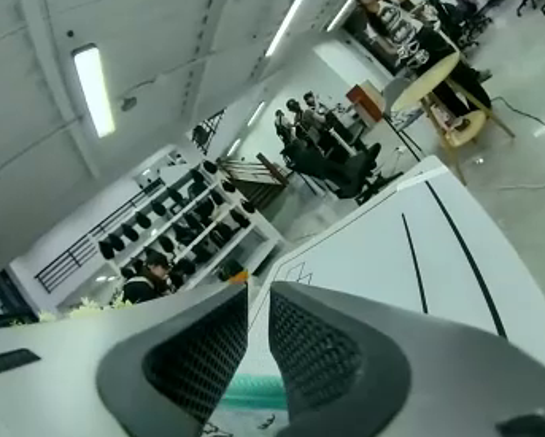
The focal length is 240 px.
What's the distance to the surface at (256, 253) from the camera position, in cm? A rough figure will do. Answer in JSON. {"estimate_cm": 376}
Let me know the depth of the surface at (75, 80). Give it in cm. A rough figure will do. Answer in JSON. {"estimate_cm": 155}
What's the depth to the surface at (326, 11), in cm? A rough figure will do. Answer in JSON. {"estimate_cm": 389}
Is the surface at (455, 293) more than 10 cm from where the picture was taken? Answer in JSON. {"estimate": true}
